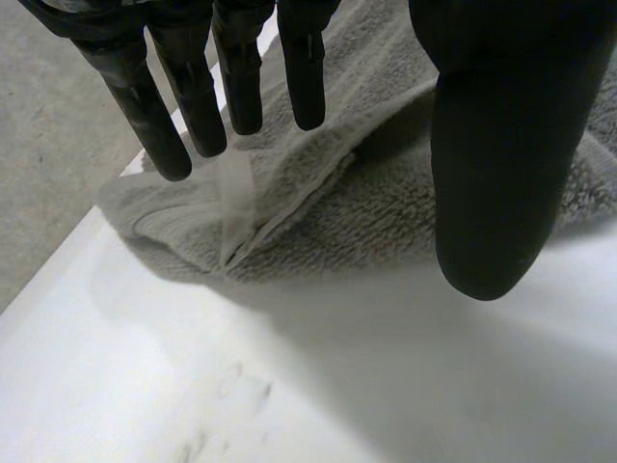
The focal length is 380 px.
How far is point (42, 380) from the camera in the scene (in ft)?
1.05

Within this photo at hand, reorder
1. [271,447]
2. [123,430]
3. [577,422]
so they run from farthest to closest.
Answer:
[123,430]
[271,447]
[577,422]

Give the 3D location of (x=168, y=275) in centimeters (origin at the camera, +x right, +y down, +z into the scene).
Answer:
(-10.8, 3.1, 28.8)

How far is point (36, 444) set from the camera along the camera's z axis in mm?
263

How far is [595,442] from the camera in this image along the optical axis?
0.342 ft

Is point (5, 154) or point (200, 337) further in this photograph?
point (5, 154)

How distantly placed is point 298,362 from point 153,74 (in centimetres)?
65.1

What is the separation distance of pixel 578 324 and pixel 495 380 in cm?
3.2

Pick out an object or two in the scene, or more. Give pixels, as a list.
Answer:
- towel [386, 213]

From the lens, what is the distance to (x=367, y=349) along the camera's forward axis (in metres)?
0.15

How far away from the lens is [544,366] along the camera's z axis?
0.390 ft

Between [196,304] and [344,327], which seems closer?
[344,327]

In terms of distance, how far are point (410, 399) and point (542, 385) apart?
4.2cm

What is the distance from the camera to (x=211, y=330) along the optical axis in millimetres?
215

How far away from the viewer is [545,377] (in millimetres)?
117

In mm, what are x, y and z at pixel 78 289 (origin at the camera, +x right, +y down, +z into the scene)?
(-250, 60, 406)

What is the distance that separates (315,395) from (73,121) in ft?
2.08

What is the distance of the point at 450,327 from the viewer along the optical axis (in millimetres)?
141
